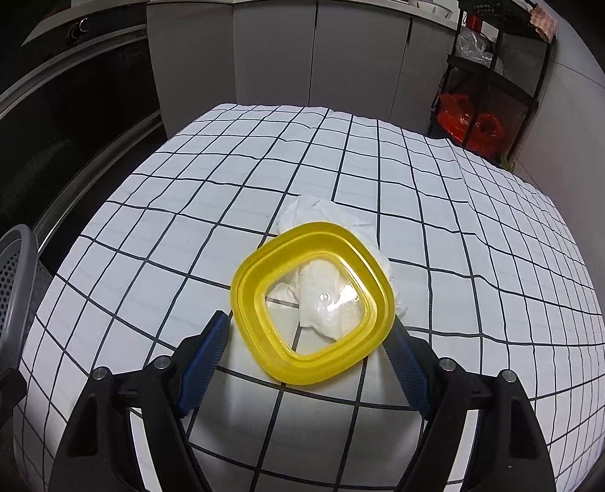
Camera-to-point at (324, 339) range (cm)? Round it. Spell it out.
twelve centimetres
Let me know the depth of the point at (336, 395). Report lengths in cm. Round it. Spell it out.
ten centimetres
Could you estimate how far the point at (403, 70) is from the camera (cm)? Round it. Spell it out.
sixty-nine centimetres
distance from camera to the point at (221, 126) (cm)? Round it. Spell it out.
twenty-eight centimetres
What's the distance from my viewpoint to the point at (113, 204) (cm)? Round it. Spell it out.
eighteen centimetres
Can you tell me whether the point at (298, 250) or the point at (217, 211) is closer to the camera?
the point at (298, 250)
